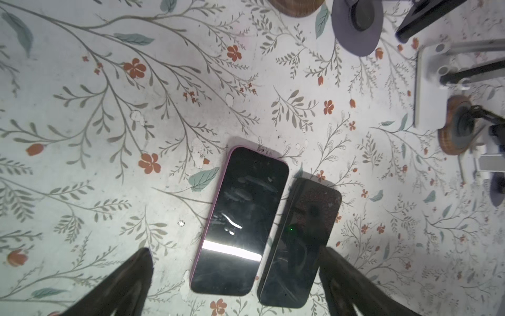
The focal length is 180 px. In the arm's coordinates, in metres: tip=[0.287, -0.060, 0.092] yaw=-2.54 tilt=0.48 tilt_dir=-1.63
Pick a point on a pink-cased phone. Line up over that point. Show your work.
Pink-cased phone: at (240, 218)
Spot straight below the gripper: (209, 201)
Error right in the picture ≈ 0.030 m
Error up in the picture ≈ -0.017 m
Picture right, in the arm's axes = (cos(yaw), sin(yaw)) = (cos(-2.54), sin(-2.54)) = (-0.824, -0.566)
Picture up, in the arm's axes = (-sin(yaw), cos(yaw)) = (0.566, -0.824)
Move = error right × picture right + error up × picture up = 0.030 × (-0.824, -0.566) + (-0.017) × (0.566, -0.824) = (-0.034, -0.003) m
Target = tip + move = (0.287, -0.060) + (-0.034, -0.003) = (0.253, -0.063) m
Length of the move = √((-0.034)² + (-0.003)²) = 0.034 m
Lined up to begin with (within 0.02 m)? 0.034 ≥ 0.02, so no
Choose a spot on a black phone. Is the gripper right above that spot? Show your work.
Black phone: at (299, 243)
Spot straight below the gripper: (209, 201)
Error right in the picture ≈ 0.105 m
Error up in the picture ≈ -0.057 m
Picture right, in the arm's axes = (cos(yaw), sin(yaw)) = (cos(-2.54), sin(-2.54)) = (-0.824, -0.566)
Picture up, in the arm's axes = (-sin(yaw), cos(yaw)) = (0.566, -0.824)
Move = error right × picture right + error up × picture up = 0.105 × (-0.824, -0.566) + (-0.057) × (0.566, -0.824) = (-0.119, -0.012) m
Target = tip + move = (0.287, -0.060) + (-0.119, -0.012) = (0.168, -0.072) m
Length of the move = √((-0.119)² + (-0.012)²) = 0.120 m
Lined up (within 0.02 m)? 0.120 ≥ 0.02, so no
